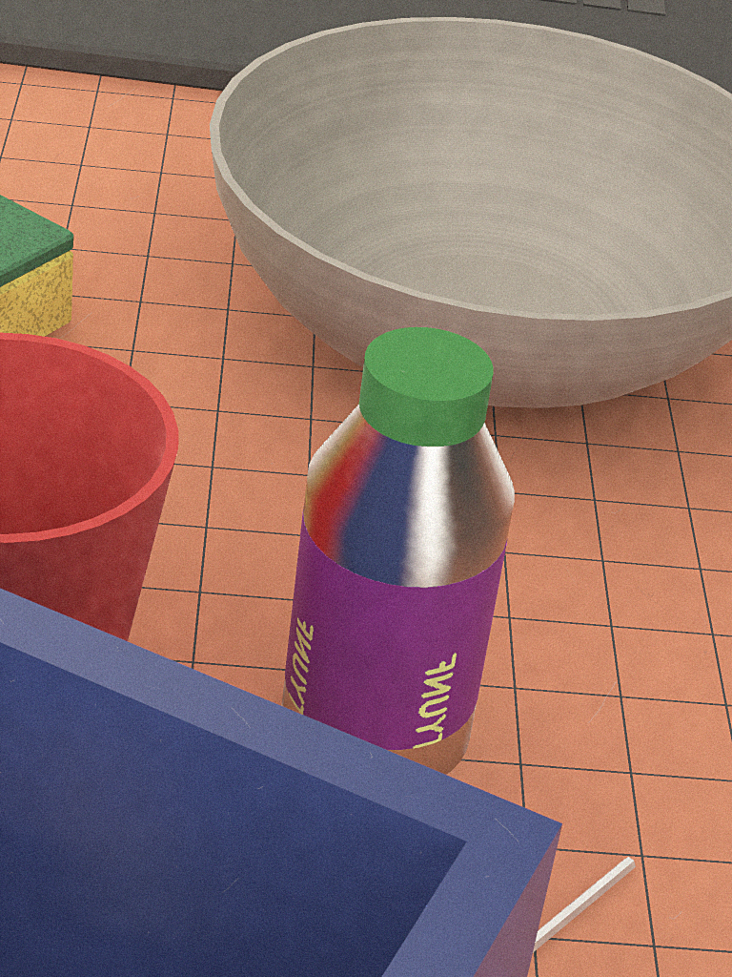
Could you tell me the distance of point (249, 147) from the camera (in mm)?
714

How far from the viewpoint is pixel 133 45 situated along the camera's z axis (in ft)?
2.743

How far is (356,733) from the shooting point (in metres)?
0.535

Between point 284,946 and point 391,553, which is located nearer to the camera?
point 284,946

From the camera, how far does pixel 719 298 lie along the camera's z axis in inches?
24.71

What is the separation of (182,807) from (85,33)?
0.504 m

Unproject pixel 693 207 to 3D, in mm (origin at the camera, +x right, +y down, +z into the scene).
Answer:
(113, -97, 742)

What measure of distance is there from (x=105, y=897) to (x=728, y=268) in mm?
372

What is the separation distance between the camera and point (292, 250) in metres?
0.629

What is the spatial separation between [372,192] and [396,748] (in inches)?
10.86

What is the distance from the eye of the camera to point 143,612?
1.941ft

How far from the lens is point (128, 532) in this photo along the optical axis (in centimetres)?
50.1

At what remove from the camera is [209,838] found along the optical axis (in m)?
0.402

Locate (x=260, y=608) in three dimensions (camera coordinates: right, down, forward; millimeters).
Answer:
(-29, 33, 598)

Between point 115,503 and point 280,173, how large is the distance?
211 millimetres

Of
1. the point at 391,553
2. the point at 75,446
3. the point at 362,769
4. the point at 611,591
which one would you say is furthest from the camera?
the point at 611,591

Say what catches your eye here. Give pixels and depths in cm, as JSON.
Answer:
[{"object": "bottle", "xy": [402, 552], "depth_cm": 49.9}]

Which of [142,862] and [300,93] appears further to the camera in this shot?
[300,93]
